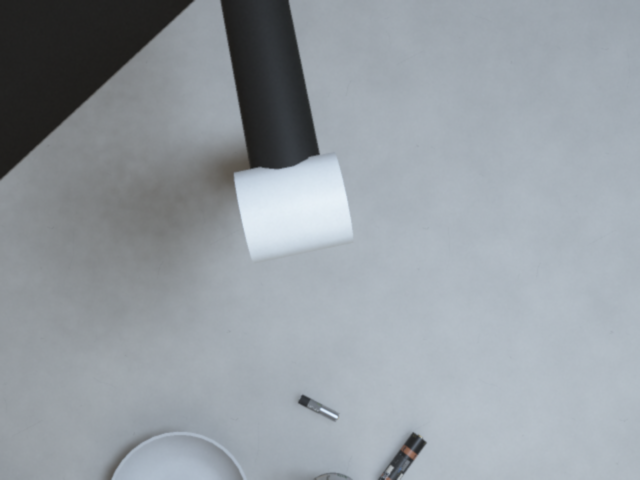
**I need to know if the battery located at (x=404, y=458) is closer than 0.5 meters to the camera.
A: Yes
B: No**
B

**Depth estimate for the spot at pixel (x=281, y=215), please.
A: 0.33 meters
B: 0.48 meters
C: 0.70 meters
D: 0.23 meters**
B

**Does the spot at pixel (x=579, y=378) sit beyond the 0.53 meters mark from the camera?
A: Yes
B: No**
A

